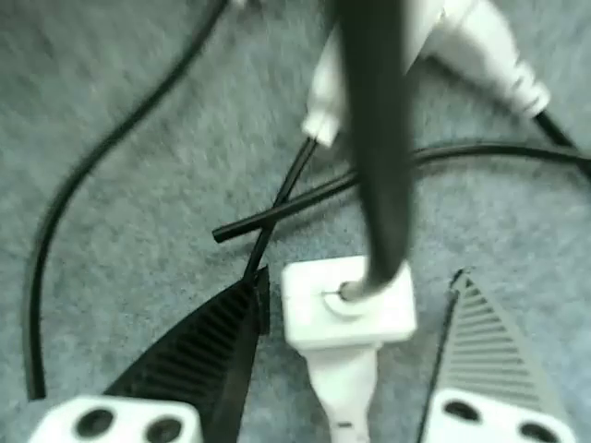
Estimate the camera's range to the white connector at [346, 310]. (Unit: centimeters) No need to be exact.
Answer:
10 centimeters
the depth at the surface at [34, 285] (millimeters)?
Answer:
116 millimeters
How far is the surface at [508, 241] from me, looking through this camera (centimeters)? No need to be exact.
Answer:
13 centimeters
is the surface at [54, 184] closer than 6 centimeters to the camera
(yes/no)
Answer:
No
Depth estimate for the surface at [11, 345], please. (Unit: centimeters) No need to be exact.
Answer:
14 centimeters
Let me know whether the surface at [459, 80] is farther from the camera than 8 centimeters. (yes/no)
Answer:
Yes
